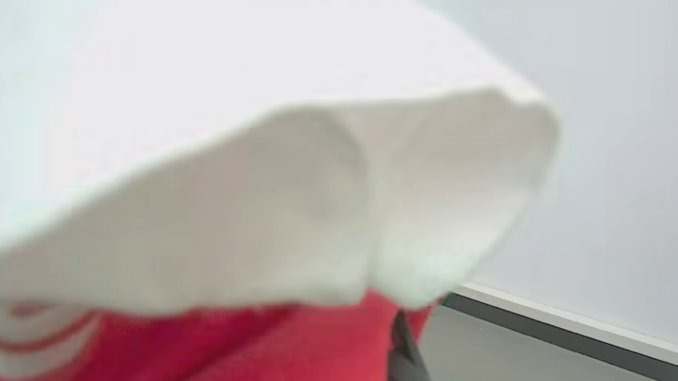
(1) I want to know how far point (668, 158) is from the camera.
Solution: 19.2 in
(2) Which is nearer to us in this shot, point (658, 27) or point (559, 146)?
Solution: point (658, 27)
(3) quick q: point (597, 177) under 10 in from the cam?
Solution: no
(4) Between point (504, 293) and point (559, 146), how far is it?
Solution: 10.6 in
(5) Work out how far point (504, 293) is from the camera's viewpoint.
Solution: 27.9 in
(6) how far away is point (658, 284) from point (668, 158)
Solution: 6.9 in
(7) Give me the range from the camera to point (658, 284).
Solution: 21.5 in
(8) Can you tell how far point (630, 216) is from the camera?
Solution: 21.2 in
